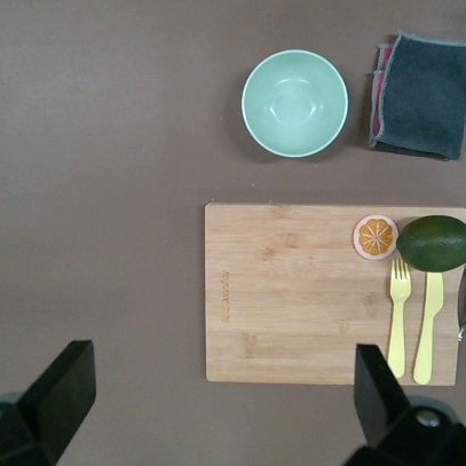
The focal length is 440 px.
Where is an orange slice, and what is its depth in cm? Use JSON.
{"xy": [376, 231], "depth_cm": 55.1}
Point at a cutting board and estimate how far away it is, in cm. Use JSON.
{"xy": [294, 299], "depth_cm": 56.9}
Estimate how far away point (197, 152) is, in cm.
56.3
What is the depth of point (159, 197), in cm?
57.2
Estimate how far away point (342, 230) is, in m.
0.556
